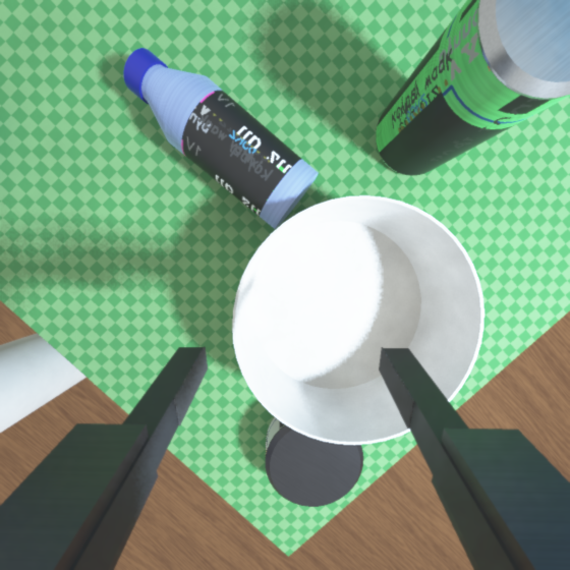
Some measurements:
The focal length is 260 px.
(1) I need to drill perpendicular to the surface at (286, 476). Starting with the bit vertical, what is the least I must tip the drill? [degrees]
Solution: 0
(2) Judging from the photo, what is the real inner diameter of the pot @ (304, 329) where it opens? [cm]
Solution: 16.4
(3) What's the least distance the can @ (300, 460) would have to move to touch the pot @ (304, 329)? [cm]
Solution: 0.7
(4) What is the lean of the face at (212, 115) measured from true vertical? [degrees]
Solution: 84
